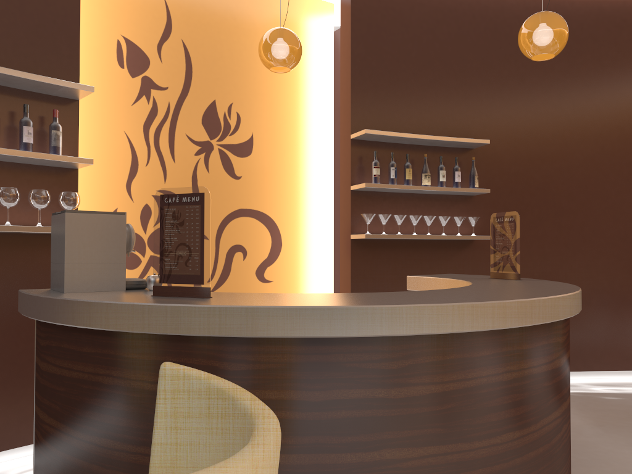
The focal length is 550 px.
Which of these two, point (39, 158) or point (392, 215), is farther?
point (392, 215)

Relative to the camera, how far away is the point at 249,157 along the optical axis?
16.6ft

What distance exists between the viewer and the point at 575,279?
17.5 feet

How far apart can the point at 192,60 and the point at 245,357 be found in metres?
3.65

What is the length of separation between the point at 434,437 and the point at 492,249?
1.88m

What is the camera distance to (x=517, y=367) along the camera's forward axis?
2042 mm

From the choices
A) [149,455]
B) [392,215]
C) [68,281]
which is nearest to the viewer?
[149,455]

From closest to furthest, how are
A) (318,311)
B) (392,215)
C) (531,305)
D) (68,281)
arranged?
(318,311) < (531,305) < (68,281) < (392,215)

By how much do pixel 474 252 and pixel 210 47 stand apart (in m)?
3.06

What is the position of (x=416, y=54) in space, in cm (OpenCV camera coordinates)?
(93, -167, 502)

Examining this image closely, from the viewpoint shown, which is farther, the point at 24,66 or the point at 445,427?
the point at 24,66

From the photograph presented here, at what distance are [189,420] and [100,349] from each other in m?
0.91

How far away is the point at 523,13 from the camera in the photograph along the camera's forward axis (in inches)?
210

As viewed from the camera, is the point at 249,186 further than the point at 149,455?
Yes

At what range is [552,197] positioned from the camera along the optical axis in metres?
5.34

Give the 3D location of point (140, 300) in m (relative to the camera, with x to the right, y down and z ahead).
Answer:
(-0.62, 0.22, 1.92)

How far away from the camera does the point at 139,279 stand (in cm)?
248

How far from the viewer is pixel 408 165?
4.78 meters

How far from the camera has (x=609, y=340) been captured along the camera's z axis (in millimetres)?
5365

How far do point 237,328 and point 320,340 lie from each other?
0.89 ft

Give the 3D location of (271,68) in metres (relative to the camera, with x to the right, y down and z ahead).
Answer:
(-0.31, -1.18, 3.81)

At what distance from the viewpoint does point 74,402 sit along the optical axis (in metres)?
2.04

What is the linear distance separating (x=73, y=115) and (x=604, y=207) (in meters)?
4.81
